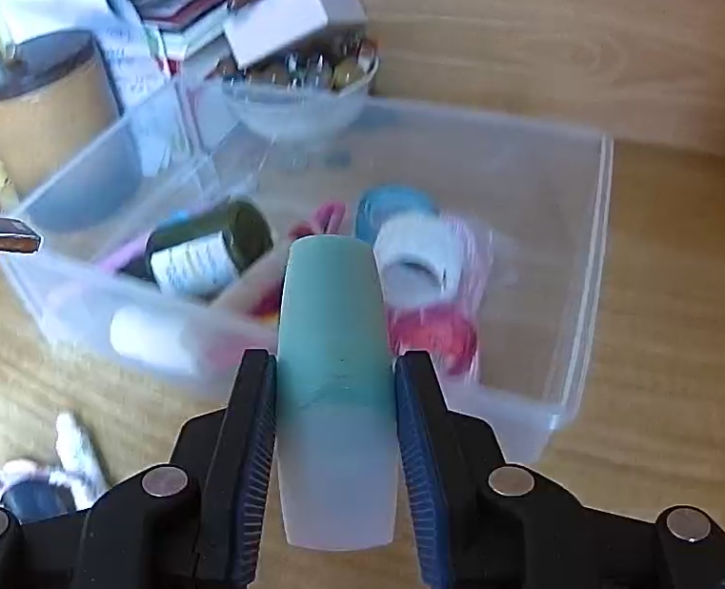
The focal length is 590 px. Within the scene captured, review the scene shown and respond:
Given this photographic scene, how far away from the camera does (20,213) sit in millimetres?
244

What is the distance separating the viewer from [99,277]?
21.3 centimetres

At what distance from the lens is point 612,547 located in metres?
0.070

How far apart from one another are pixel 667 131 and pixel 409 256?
0.836ft

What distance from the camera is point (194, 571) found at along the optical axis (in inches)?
2.55

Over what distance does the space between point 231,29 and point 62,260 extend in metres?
0.205

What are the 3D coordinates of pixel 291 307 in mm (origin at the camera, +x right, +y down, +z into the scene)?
(-16, 3, 129)

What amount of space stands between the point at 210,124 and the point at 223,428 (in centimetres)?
30.6

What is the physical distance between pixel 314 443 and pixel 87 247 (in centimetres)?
23.7

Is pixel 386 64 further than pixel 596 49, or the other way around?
pixel 386 64

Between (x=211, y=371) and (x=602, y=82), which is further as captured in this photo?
(x=602, y=82)

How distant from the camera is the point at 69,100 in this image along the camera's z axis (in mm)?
298

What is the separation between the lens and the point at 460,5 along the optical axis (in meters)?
0.357

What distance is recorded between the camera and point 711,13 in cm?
29.4

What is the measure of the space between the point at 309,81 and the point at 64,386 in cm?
23.1

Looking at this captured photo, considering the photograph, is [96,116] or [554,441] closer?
[554,441]

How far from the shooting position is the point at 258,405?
0.098m

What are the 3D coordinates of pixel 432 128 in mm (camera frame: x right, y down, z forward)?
(36, -83, 288)

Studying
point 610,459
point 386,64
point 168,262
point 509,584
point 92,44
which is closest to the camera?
point 509,584

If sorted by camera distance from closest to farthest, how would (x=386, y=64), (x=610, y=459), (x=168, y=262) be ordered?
(x=610, y=459)
(x=168, y=262)
(x=386, y=64)

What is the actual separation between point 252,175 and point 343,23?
0.380 feet

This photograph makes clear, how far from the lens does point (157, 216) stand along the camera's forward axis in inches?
13.33

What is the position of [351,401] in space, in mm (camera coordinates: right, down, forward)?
(-2, 20, 109)
